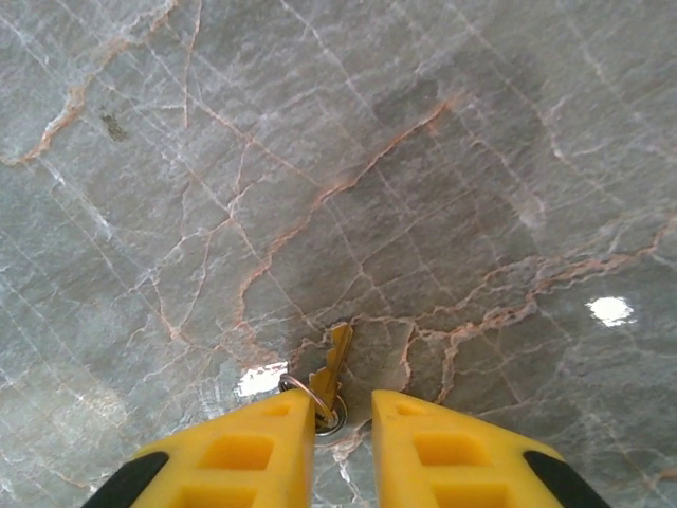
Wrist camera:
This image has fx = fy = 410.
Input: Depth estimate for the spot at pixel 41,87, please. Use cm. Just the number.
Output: 9.0
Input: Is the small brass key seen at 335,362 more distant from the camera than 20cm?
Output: No
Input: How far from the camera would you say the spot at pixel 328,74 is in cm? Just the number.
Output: 7.5
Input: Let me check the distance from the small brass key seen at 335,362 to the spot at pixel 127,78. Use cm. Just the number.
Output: 7.4
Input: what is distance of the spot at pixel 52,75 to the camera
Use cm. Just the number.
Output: 8.8
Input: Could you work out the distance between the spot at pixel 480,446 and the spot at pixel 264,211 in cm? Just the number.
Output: 5.8
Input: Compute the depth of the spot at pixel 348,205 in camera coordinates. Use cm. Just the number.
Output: 8.1
